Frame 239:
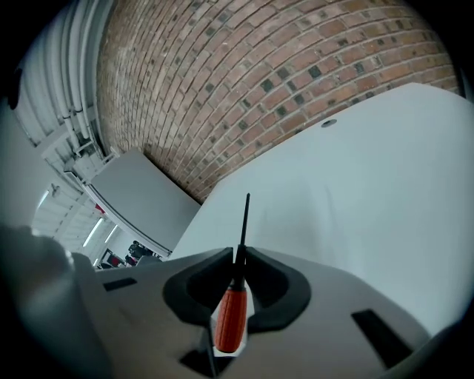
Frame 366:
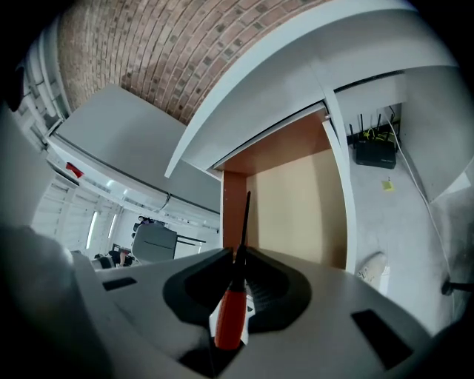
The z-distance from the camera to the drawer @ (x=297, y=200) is 25.6 centimetres.
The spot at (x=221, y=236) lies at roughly 30.0 centimetres from the camera.
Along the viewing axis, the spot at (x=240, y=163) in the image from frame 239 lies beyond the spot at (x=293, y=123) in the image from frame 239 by 25.1 centimetres.
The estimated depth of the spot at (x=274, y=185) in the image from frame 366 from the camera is 31.2 centimetres.
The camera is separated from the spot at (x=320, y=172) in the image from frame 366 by 22.3 centimetres.
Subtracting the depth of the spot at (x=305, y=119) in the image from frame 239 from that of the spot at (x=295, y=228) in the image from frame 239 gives -20.0 centimetres.
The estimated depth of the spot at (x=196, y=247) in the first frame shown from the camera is 37.3 centimetres.
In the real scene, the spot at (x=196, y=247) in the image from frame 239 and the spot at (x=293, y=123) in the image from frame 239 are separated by 63.6 centimetres, point to point.
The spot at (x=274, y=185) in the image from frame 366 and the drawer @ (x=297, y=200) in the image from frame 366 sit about 8.0 centimetres from each other.
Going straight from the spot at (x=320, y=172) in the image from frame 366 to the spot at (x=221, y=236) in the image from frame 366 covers 30.3 centimetres.
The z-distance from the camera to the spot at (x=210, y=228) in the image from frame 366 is 124.5 centimetres.
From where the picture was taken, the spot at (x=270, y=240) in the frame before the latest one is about 19.4 centimetres away.
